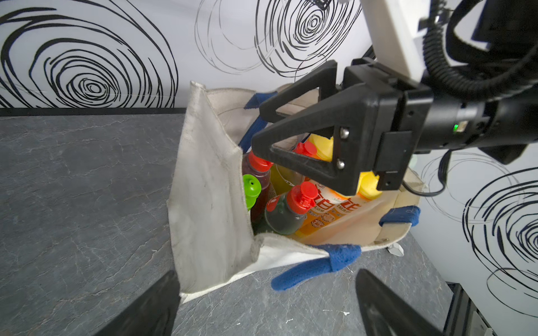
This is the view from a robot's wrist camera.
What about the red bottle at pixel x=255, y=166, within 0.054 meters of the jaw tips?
No

